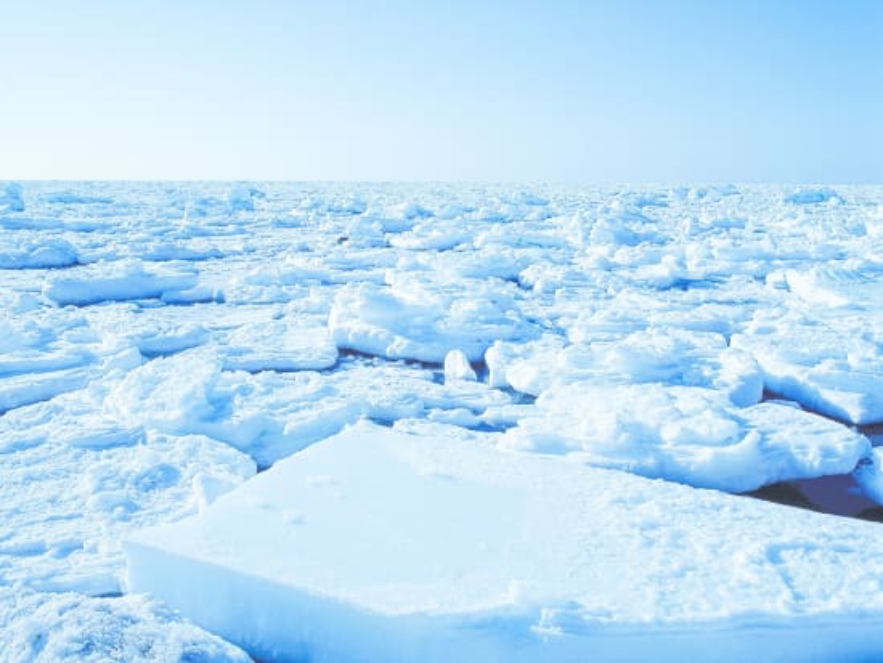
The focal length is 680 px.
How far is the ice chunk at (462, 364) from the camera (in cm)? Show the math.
Edge pixels: (443, 372), (476, 372)
Physical span ≈ 24.6 cm
Span in the image = 476 - 443 = 33 px
Depth = focal length * physical span / span in the image = 680 * 24.6 / 33 = 506.9 cm
